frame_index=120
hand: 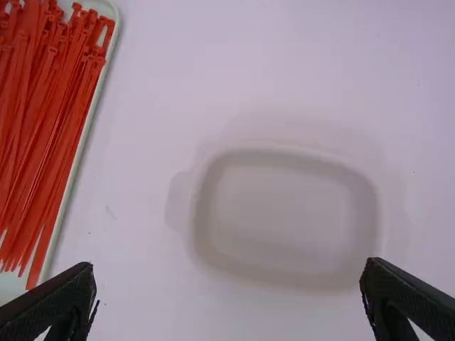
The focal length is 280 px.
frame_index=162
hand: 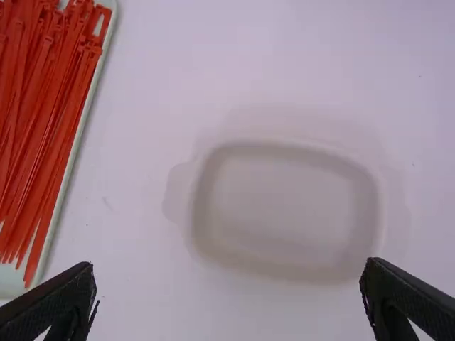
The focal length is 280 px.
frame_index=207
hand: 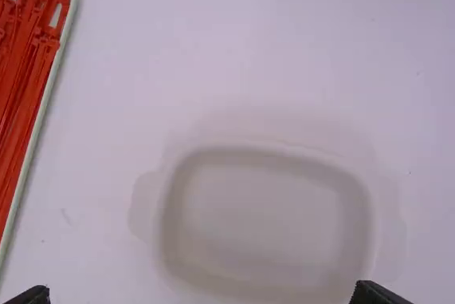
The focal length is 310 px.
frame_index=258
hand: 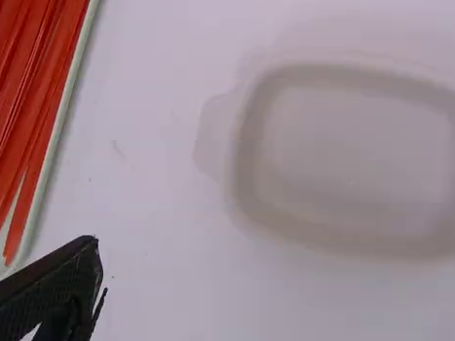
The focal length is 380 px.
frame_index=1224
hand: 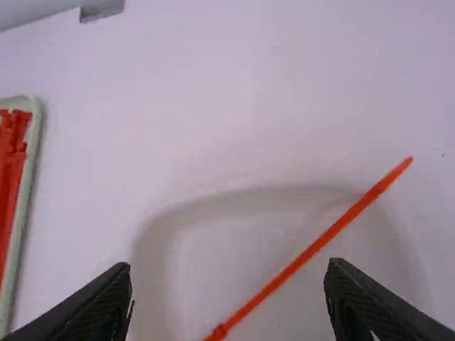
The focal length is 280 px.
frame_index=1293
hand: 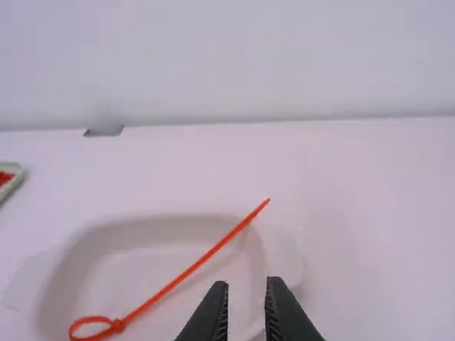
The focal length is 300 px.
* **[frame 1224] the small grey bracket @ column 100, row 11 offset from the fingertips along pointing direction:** 13.2 inches
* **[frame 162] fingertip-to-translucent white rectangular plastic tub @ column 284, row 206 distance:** 8.8 inches
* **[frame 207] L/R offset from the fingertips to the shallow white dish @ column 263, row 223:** 2.4 inches right
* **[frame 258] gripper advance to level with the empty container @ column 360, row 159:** 7.6 inches
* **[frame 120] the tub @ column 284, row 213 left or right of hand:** right
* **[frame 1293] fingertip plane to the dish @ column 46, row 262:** 5.2 inches
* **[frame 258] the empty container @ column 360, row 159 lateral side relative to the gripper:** right
